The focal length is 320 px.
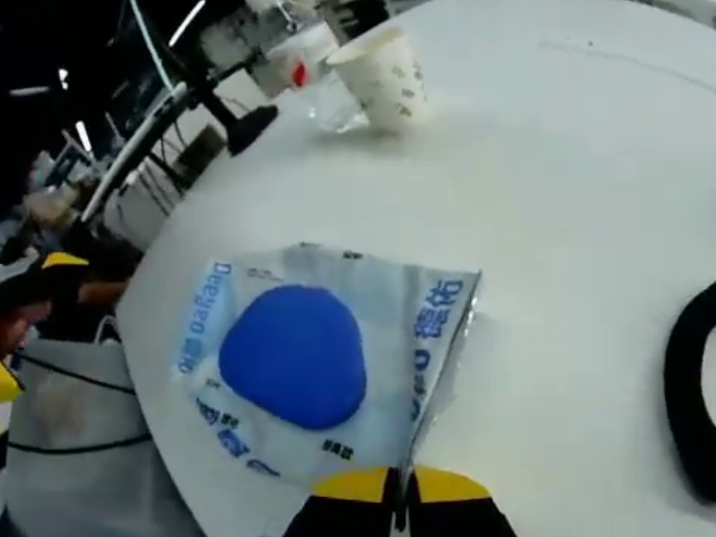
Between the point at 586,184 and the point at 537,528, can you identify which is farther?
the point at 586,184

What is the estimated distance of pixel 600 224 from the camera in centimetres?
12.8

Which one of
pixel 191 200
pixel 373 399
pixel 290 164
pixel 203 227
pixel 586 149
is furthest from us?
pixel 191 200

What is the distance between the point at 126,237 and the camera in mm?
1450

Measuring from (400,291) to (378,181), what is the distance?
10.2 cm

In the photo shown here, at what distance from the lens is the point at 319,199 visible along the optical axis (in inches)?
9.71

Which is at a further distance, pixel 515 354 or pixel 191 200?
pixel 191 200

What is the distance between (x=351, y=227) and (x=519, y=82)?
8.27 inches

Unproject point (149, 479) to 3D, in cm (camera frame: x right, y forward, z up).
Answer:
(-20.1, 19.5, -18.0)

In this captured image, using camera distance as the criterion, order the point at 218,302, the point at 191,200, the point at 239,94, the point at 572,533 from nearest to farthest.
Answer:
the point at 572,533 < the point at 218,302 < the point at 191,200 < the point at 239,94

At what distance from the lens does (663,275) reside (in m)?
0.097

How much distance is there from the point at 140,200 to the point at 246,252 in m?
1.710

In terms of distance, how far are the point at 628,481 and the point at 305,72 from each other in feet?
1.110

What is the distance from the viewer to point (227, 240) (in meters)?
0.290

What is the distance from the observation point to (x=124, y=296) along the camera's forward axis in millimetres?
423

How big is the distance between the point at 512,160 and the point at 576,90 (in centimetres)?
12.4

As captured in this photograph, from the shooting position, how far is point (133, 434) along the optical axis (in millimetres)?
230

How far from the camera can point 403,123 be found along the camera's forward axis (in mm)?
239

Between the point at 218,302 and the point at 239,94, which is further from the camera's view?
the point at 239,94

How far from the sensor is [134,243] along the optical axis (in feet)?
4.909

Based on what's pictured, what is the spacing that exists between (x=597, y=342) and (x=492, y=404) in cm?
5.3

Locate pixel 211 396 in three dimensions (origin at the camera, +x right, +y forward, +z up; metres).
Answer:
(-0.100, 0.183, -0.081)

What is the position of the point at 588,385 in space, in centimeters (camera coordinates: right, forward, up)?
(9.1, 9.5, -4.4)
